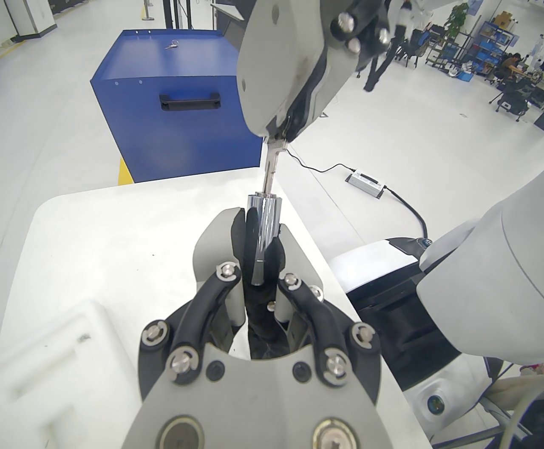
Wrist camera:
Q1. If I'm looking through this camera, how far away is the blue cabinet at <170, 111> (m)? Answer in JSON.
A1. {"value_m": 0.489}

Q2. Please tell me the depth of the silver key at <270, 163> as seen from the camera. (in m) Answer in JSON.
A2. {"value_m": 0.121}

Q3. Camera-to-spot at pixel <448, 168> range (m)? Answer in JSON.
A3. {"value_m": 1.973}

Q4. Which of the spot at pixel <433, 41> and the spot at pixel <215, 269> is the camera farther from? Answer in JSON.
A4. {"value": "spot at pixel <433, 41>"}

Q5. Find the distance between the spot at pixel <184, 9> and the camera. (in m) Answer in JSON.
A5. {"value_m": 3.019}

